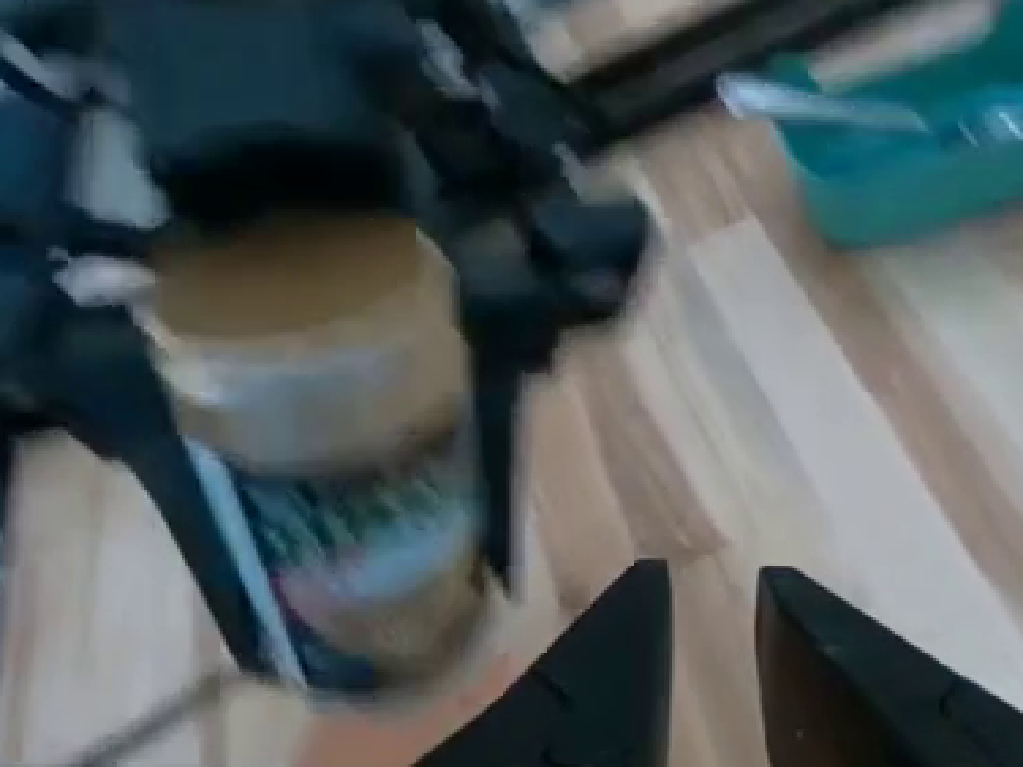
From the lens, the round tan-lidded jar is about 0.172 metres away.
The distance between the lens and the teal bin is 0.426 metres.
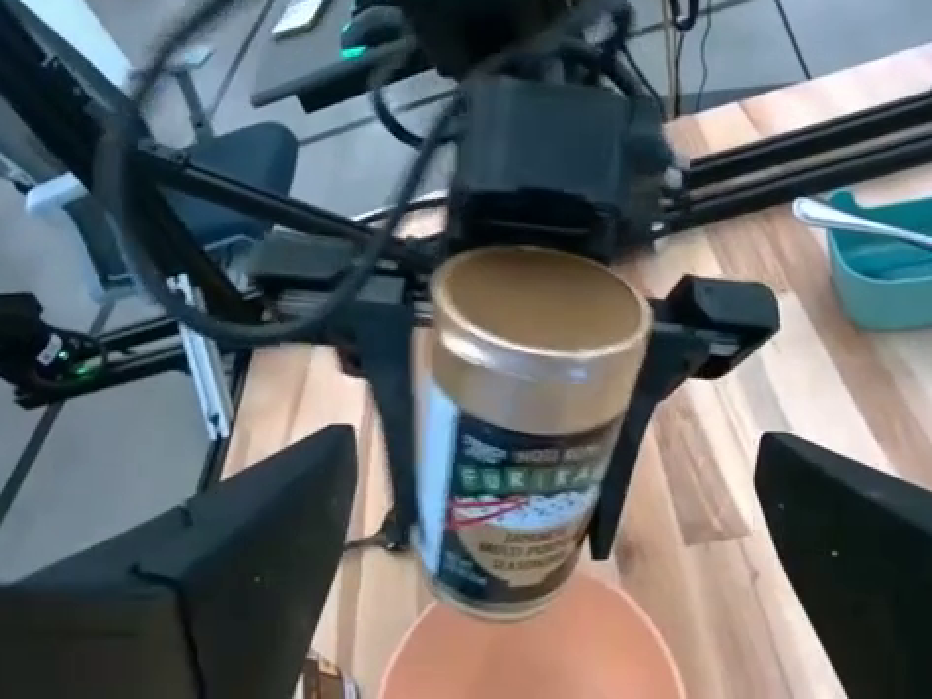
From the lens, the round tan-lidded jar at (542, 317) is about 0.166 metres away.
